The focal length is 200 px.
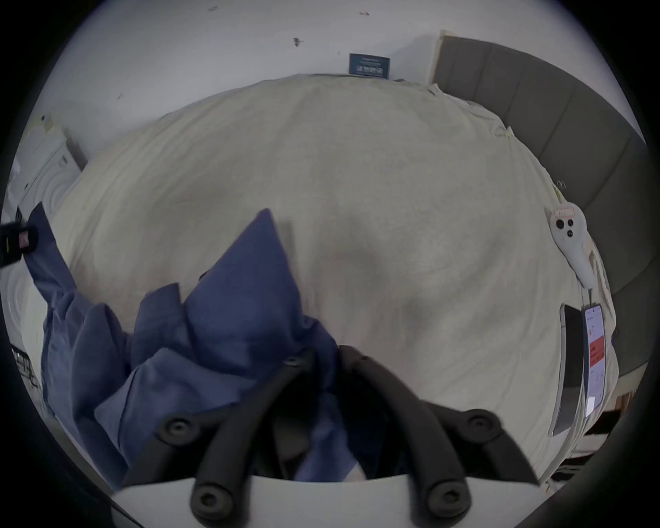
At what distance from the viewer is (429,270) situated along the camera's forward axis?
13.0 centimetres

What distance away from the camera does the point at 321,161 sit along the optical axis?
183mm

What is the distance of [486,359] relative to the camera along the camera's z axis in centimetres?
10.0

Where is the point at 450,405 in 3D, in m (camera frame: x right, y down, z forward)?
(0.077, 0.090, 0.089)

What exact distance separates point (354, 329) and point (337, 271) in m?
0.039

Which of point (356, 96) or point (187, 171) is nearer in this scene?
point (187, 171)

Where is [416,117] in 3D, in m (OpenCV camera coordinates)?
(0.151, -0.258, 0.257)

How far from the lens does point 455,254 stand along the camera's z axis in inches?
5.34

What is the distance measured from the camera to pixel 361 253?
136 millimetres

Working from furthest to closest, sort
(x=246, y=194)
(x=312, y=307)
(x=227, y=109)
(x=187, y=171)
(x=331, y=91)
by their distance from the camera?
1. (x=331, y=91)
2. (x=227, y=109)
3. (x=187, y=171)
4. (x=246, y=194)
5. (x=312, y=307)

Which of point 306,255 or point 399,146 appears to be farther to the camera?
point 399,146

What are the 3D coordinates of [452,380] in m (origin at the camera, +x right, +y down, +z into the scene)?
(0.079, 0.075, 0.096)

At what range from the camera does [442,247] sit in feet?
0.454

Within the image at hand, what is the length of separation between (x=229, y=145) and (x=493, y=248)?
0.326m

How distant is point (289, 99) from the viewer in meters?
0.300

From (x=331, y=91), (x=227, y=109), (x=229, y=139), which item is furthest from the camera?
(x=331, y=91)

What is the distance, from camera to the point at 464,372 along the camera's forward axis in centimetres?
9.8

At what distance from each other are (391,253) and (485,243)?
0.320 feet

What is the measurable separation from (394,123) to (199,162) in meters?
0.280

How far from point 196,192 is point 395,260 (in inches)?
8.05

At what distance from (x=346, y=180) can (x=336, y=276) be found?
0.310 feet

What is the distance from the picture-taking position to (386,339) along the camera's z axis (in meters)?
0.110

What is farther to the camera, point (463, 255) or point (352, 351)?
point (463, 255)
